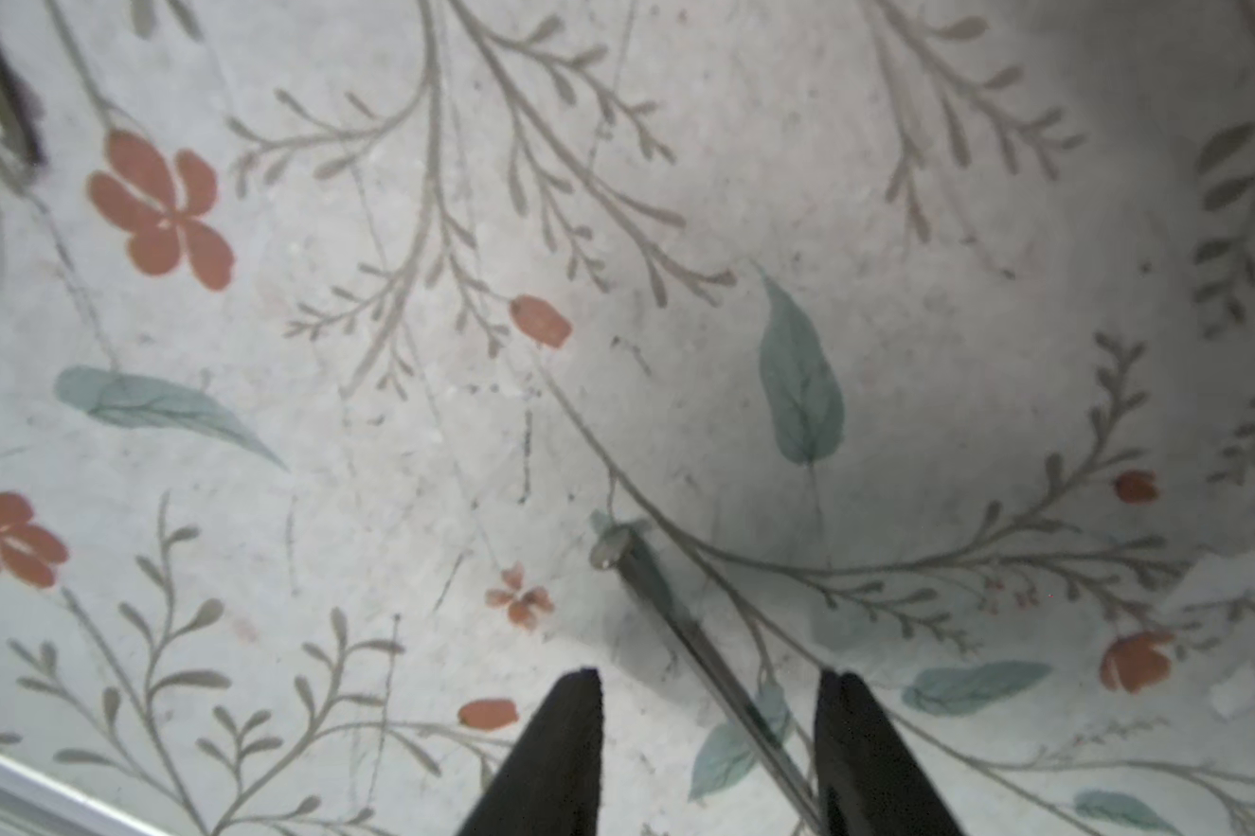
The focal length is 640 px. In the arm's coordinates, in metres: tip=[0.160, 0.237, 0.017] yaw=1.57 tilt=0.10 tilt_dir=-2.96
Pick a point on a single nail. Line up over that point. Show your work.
Single nail: at (690, 631)
Going straight down, the gripper lands at: (722, 644)
Gap right in the picture ≈ -0.005 m
Gap up in the picture ≈ 0.002 m
Picture right, in the arm's axes = (cos(yaw), sin(yaw)) = (cos(1.57), sin(1.57)) = (0.001, 1.000)
Picture up, in the arm's axes = (-sin(yaw), cos(yaw)) = (-1.000, 0.001)
Move = gap right * picture right + gap up * picture up = -0.005 * (0.001, 1.000) + 0.002 * (-1.000, 0.001) = (-0.002, -0.005) m
Target = tip + move = (0.160, 0.237) + (-0.002, -0.005) = (0.158, 0.232) m
Length of the move = sqrt((-0.002)^2 + (-0.005)^2) = 0.005 m
Lined up before moving (within 0.02 m)? 0.005 < 0.02, so yes
